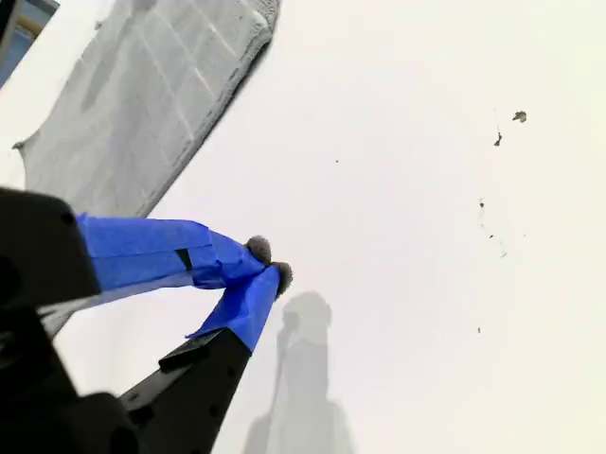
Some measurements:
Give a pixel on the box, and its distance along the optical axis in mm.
not in the image

Could you work out the distance between the surface at (453, 99) and the surface at (329, 400)? In mm, please. Roughly is fine.
107

Nearer to camera: the surface at (317, 371), or the surface at (494, 372)?
surface at (494, 372)

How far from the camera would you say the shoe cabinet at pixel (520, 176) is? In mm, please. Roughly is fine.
shoe cabinet not visible

Does this frame include the towel? (Y/N)
Y

